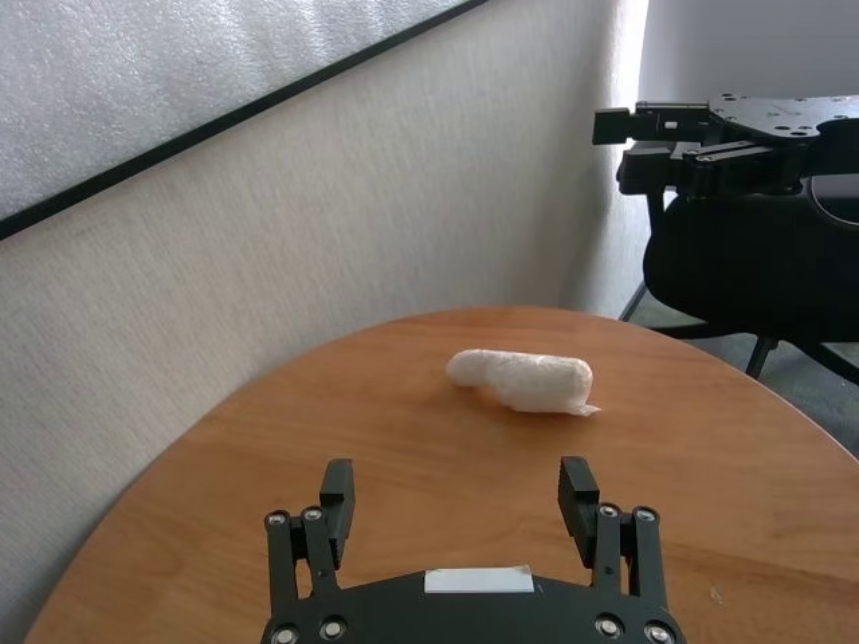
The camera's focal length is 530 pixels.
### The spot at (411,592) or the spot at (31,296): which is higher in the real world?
The spot at (411,592) is higher.

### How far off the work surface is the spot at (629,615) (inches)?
Its height is 9.0 in.

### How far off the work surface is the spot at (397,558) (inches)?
It's 0.0 in up.

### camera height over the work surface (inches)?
The camera is at 13.3 in.

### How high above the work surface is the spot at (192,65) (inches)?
Its height is 11.4 in.

